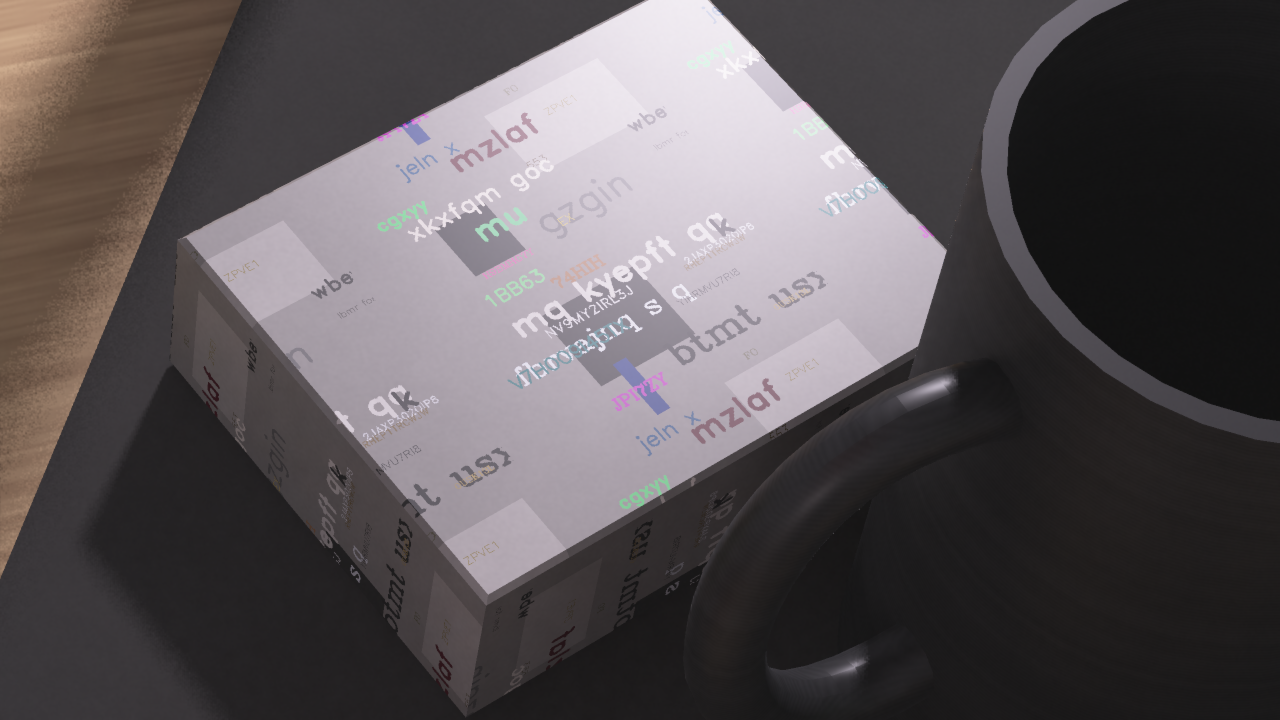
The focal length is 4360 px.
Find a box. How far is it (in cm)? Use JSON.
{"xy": [554, 334], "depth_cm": 56.9}
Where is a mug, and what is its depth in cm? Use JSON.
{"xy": [1049, 437], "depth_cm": 49.9}
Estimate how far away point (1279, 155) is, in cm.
54.5
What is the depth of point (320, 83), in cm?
62.6
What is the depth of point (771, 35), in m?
0.64
